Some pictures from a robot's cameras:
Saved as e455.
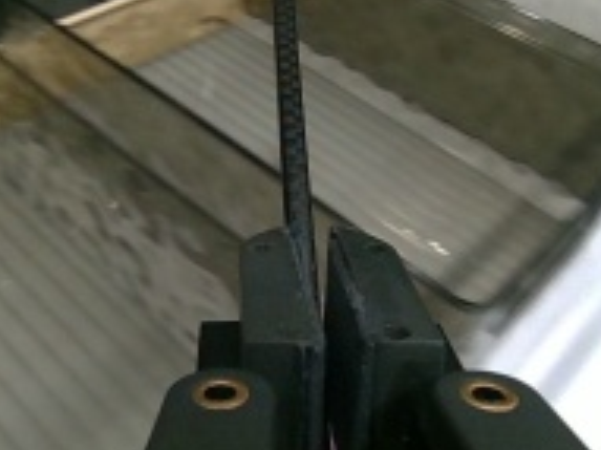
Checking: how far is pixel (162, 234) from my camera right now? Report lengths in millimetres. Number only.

230

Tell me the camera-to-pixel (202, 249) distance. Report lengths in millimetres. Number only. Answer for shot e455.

216

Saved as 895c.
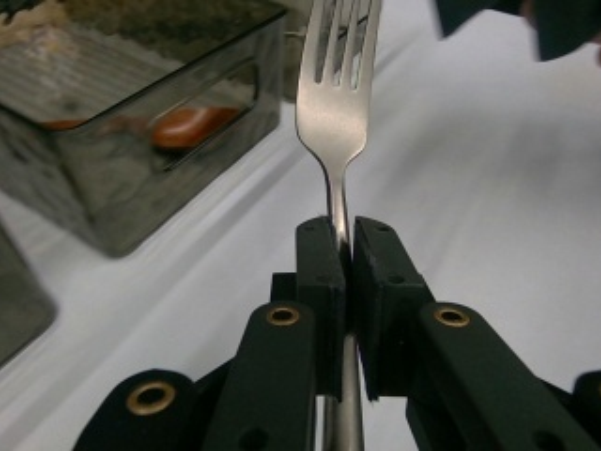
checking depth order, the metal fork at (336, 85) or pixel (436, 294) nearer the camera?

metal fork at (336, 85)

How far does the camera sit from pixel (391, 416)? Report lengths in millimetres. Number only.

164

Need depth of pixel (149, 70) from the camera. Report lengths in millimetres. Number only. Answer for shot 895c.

323

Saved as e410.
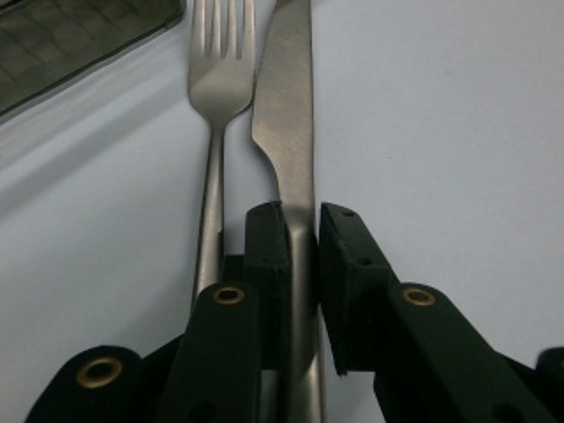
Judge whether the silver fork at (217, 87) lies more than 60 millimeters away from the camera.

Yes

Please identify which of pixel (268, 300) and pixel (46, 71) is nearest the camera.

pixel (268, 300)

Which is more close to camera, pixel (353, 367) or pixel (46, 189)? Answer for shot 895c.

pixel (353, 367)

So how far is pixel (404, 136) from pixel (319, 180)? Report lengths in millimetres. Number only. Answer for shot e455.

59

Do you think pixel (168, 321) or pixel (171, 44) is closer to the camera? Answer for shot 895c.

pixel (168, 321)

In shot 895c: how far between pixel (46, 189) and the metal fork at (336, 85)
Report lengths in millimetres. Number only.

140

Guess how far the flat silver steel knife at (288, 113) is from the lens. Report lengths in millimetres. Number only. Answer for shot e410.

118

